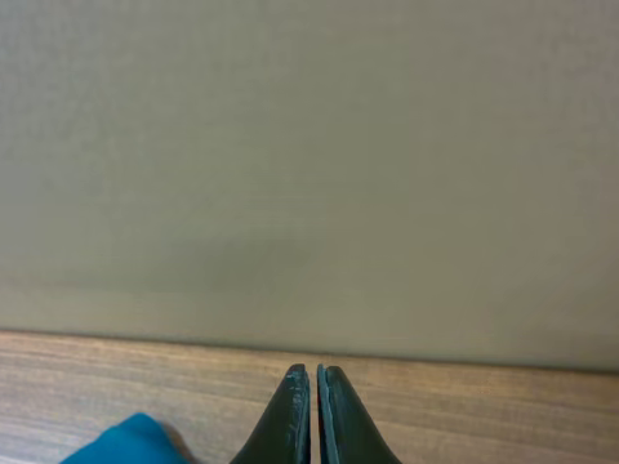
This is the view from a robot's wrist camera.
does pixel <550, 141> sit closer to the lens than pixel <593, 21> does
a: Yes
b: No
b
Which is closer to where the photo was taken from, pixel <148, 143> or pixel <165, 371>?
a: pixel <165, 371>
b: pixel <148, 143>
b
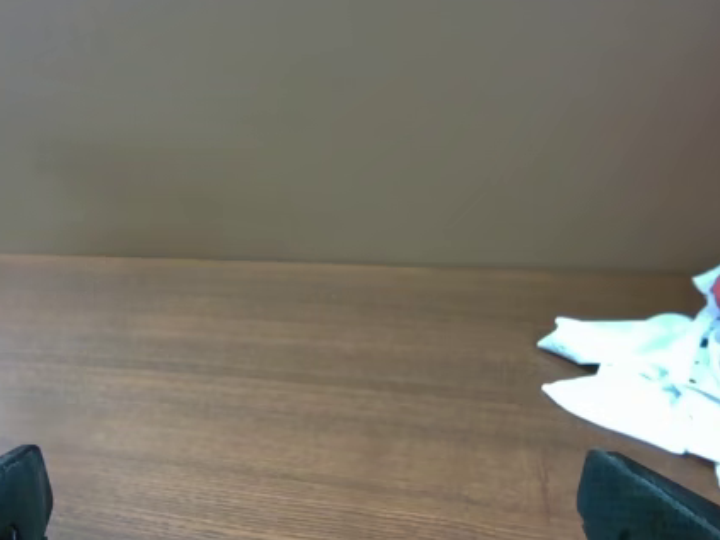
does pixel <2, 130> sit closer to the lens than pixel <74, 534> does
a: No
b: Yes
a
Which is closer to where the photo was taken from, pixel <256, 498> or pixel <502, 329>?
a: pixel <502, 329>
b: pixel <256, 498>
b
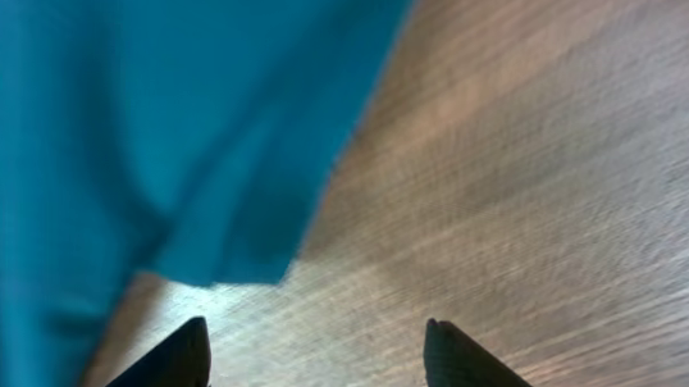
does pixel <165, 382> sit closer to the lens than pixel <393, 232> does
a: No
b: Yes
b
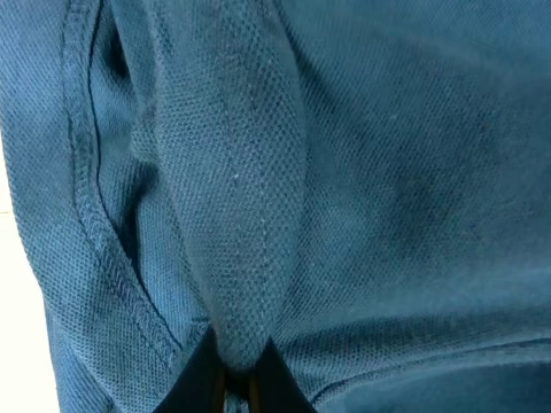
does pixel <518, 383> sit closer to the lens than pixel <52, 379> does
a: No
b: Yes
a
